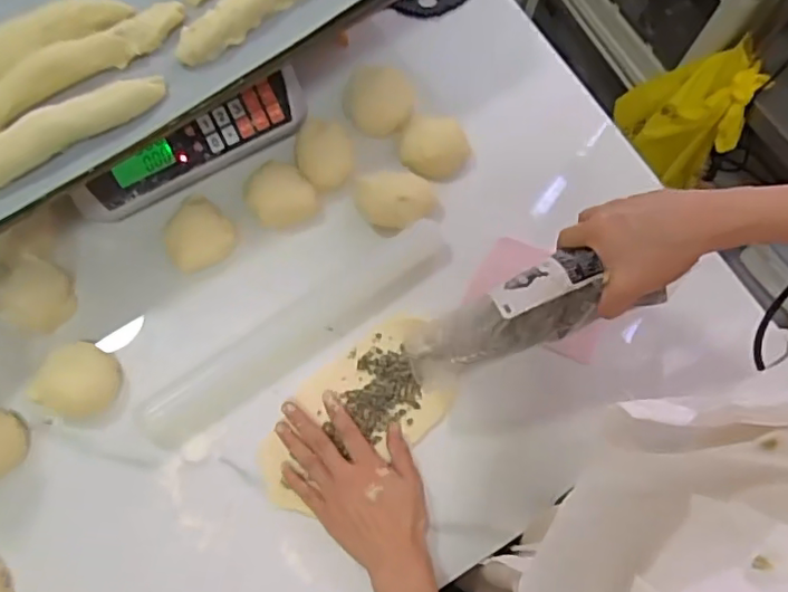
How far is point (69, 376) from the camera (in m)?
0.54
